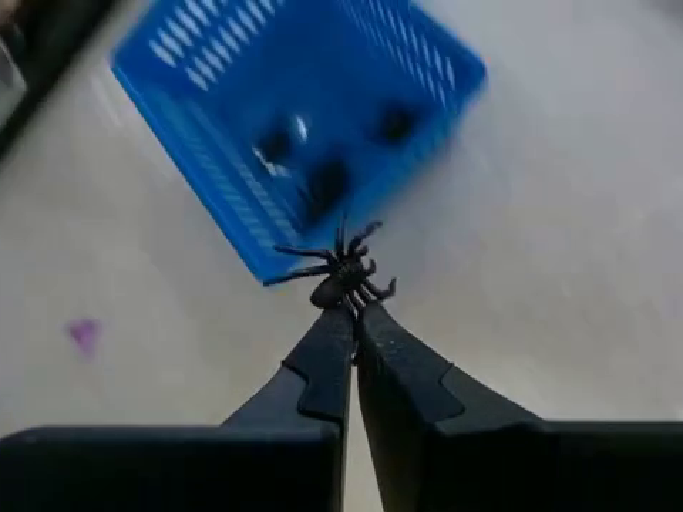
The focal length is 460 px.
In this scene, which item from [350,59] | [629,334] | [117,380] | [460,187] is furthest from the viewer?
[117,380]

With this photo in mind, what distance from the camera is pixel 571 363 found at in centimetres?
19.3

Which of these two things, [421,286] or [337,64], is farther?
[337,64]

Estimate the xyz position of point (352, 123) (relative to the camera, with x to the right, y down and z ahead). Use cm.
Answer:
(0.5, -6.7, 23.5)

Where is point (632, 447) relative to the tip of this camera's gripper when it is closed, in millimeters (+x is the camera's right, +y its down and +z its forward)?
(18, -3, -72)

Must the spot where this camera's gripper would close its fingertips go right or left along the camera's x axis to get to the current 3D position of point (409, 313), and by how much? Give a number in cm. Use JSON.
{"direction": "right", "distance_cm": 2.7}

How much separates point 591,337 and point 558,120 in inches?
3.65

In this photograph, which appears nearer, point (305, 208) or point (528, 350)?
point (528, 350)

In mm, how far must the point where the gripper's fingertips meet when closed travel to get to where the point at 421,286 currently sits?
114

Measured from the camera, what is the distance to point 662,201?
188 millimetres

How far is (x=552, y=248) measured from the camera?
0.200 meters

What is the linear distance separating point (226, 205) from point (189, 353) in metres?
0.108

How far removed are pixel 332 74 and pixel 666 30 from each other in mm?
145

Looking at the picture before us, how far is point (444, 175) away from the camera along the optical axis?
0.220 meters

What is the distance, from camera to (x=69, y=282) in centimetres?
30.7

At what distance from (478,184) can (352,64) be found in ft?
0.294

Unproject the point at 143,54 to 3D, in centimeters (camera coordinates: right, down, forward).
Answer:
(-10.2, -10.3, 23.2)

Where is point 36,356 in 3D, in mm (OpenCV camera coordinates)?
(-213, 70, 312)

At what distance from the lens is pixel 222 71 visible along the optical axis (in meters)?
0.264

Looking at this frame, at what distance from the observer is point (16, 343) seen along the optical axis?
1.053ft

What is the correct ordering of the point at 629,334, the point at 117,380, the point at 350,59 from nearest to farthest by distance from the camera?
the point at 629,334, the point at 350,59, the point at 117,380

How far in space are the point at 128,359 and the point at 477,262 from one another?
21.2 centimetres

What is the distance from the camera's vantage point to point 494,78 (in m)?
0.217

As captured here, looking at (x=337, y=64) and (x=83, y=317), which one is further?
(x=83, y=317)

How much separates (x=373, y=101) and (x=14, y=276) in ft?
0.950

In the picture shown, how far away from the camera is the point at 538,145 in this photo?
20.7cm

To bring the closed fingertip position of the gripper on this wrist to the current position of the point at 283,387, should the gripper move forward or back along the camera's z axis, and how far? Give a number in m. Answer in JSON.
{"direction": "back", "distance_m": 0.041}
